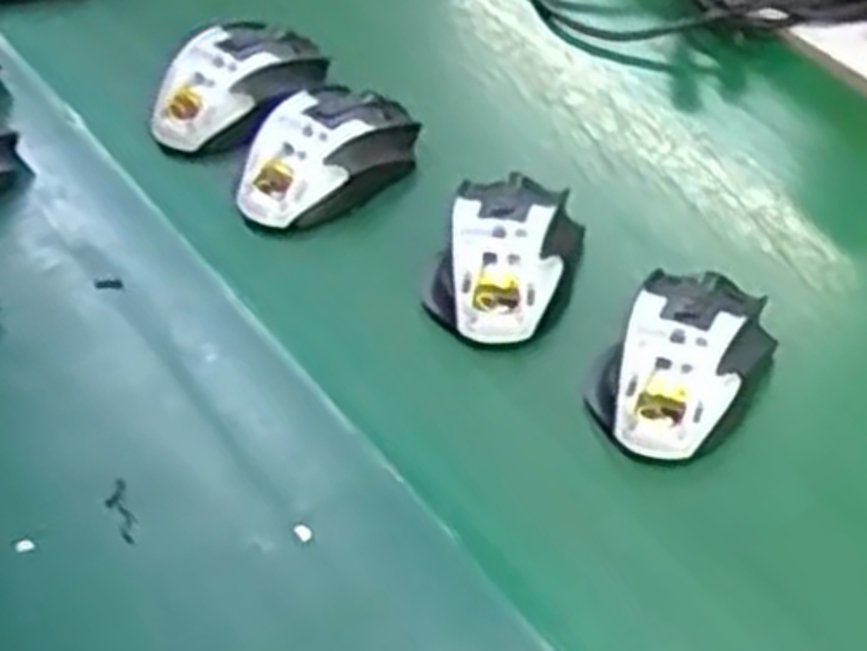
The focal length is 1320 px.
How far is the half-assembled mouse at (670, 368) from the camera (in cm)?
63.7
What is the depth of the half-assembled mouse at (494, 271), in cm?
69.4
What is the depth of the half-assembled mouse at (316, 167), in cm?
75.3
